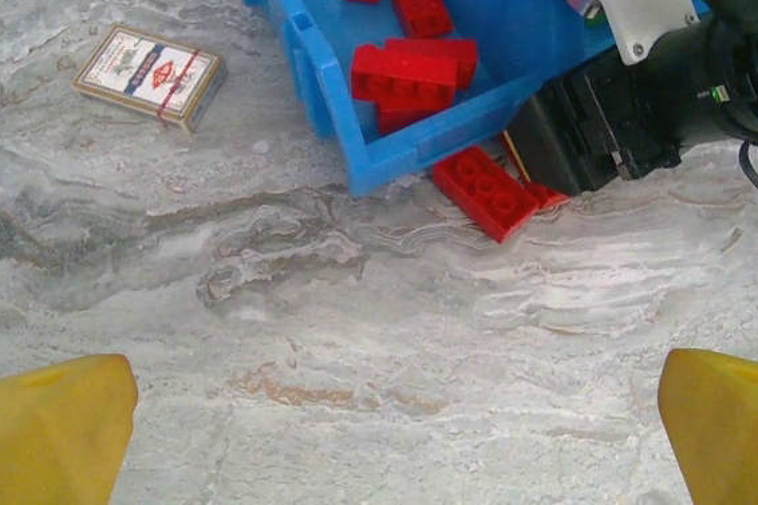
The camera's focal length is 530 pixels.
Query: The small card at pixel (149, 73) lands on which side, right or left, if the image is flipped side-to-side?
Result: right
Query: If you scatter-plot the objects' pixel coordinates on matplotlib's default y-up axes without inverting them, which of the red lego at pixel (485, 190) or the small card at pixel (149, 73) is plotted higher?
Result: the red lego
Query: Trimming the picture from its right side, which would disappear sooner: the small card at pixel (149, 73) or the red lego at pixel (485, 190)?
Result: the red lego
